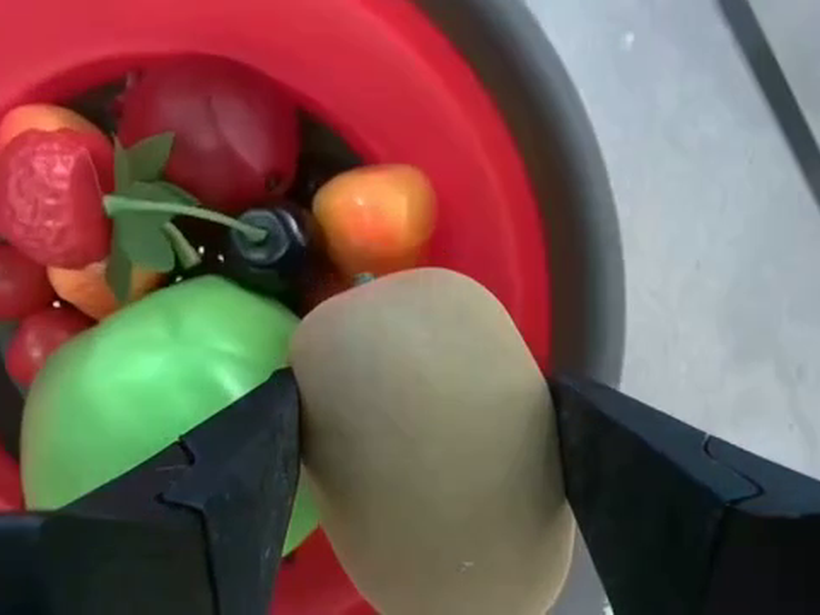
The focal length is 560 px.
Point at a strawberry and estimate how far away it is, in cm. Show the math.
Location: (36, 197)
Edge pixels: (37, 259), (40, 130)
Span in pixels = sqrt((40 - 37)^2 + (259 - 130)^2) = 129 px
Physical span ≈ 2.8 cm
Distance from the camera = focal length * physical span / span in pixels = 560 * 2.8 / 129 = 12.2 cm
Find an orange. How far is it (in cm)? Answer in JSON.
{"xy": [82, 289], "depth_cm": 14.2}
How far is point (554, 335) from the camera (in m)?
0.131
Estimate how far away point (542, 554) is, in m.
0.096
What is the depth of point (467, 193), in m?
0.141
